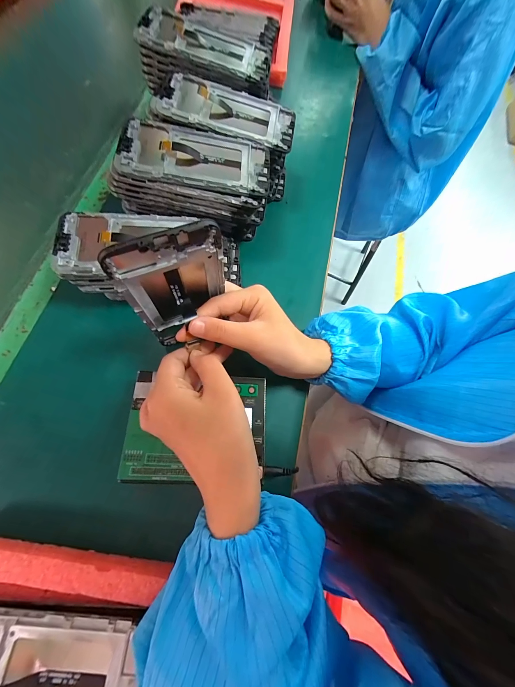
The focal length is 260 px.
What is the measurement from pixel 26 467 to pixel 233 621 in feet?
0.758

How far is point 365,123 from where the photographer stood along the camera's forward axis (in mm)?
568

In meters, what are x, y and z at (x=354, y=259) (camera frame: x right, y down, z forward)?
(0.502, -0.432, 1.344)

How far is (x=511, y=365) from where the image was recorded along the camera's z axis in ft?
0.660

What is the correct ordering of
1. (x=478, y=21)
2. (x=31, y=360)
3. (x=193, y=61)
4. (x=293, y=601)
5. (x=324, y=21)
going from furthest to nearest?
(x=324, y=21) → (x=478, y=21) → (x=193, y=61) → (x=31, y=360) → (x=293, y=601)

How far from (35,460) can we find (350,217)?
85.8cm

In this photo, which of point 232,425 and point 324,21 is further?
point 324,21

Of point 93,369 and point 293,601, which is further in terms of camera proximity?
point 93,369

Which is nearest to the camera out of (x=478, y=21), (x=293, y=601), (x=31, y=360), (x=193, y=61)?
(x=293, y=601)

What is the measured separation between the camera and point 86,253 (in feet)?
0.852

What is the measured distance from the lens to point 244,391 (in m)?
0.254

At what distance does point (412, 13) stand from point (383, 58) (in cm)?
8.1

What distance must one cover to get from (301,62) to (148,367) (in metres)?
0.629

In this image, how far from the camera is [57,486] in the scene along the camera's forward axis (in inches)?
9.50

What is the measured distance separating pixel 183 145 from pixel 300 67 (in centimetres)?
40.1

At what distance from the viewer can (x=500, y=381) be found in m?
0.200

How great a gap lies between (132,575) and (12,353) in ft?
0.811

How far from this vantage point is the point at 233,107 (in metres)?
0.317

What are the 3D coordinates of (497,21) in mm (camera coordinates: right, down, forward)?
(361, -482, 390)

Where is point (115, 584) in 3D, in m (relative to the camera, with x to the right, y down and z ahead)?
(-0.111, 0.188, 0.203)

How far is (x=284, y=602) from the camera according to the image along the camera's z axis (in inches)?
5.68

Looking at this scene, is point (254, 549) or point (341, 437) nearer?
point (254, 549)

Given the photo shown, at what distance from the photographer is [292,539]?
16.4 centimetres
